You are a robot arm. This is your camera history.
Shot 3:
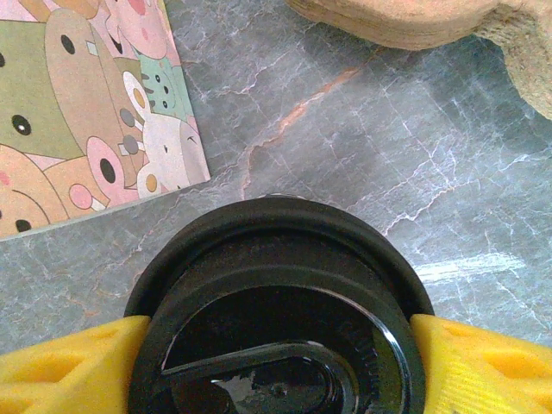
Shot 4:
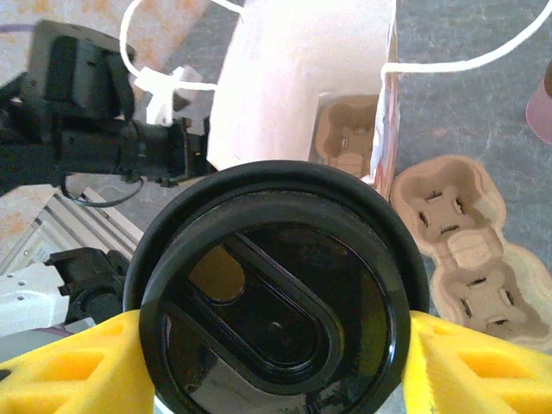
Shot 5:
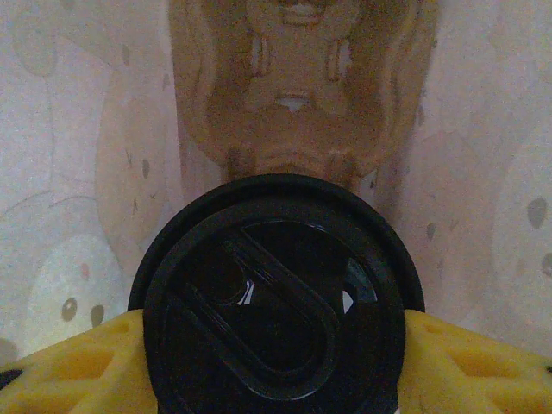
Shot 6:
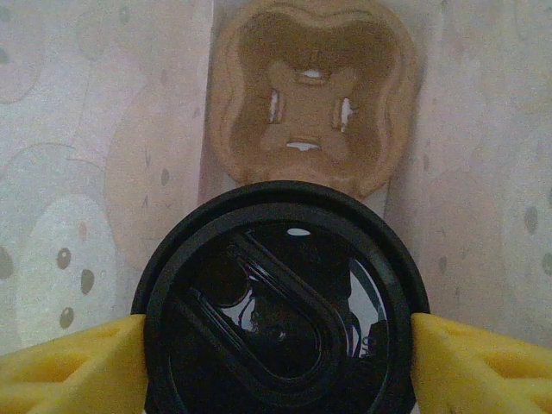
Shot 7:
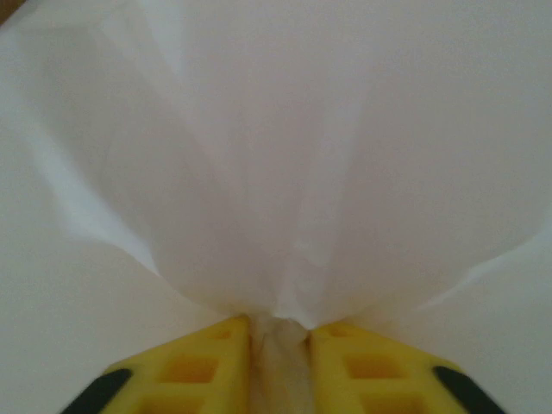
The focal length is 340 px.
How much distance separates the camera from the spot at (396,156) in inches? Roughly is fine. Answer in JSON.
{"estimate_in": 3}
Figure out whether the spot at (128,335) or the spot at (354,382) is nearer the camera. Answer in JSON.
{"estimate": "spot at (354,382)"}
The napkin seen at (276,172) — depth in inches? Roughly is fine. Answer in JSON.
{"estimate_in": 3}
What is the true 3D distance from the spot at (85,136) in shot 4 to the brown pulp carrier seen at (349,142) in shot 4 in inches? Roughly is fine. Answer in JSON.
{"estimate_in": 13}
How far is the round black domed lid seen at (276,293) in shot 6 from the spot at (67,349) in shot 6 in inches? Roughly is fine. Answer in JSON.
{"estimate_in": 2}
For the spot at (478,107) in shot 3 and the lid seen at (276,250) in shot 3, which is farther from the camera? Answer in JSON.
{"estimate": "spot at (478,107) in shot 3"}
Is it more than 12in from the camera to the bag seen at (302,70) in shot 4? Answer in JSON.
{"estimate": true}
